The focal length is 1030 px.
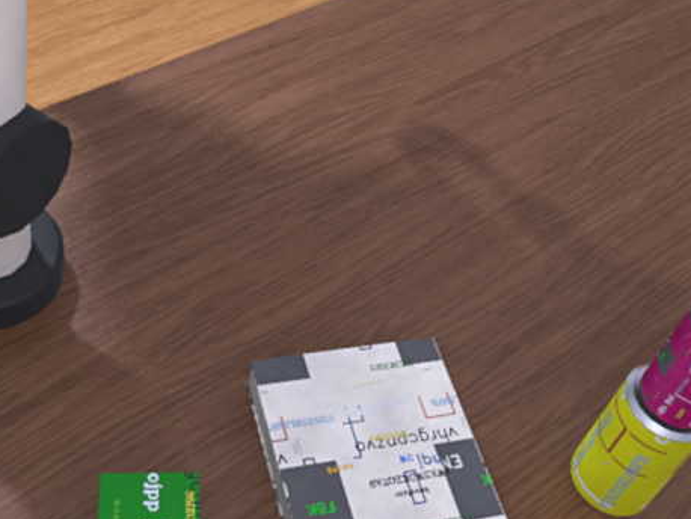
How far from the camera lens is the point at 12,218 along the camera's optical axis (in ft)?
2.42

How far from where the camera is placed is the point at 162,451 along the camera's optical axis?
0.78 metres

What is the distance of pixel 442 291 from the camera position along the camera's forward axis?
0.93 m

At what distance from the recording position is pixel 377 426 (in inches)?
31.13

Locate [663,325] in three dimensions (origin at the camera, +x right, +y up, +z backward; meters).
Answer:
(0.290, -0.060, -0.954)

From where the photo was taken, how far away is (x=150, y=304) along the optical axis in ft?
2.82

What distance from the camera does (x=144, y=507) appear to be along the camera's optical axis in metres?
0.67

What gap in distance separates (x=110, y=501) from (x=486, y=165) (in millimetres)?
547

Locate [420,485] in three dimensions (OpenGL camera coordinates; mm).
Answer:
(55, -166, -765)

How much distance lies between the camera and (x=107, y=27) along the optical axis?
88.97 inches

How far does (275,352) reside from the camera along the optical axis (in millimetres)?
853

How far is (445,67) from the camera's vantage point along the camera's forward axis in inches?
44.98

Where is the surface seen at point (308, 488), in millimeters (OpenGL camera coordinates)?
(-27, -164, -746)

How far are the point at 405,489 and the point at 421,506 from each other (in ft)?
0.06
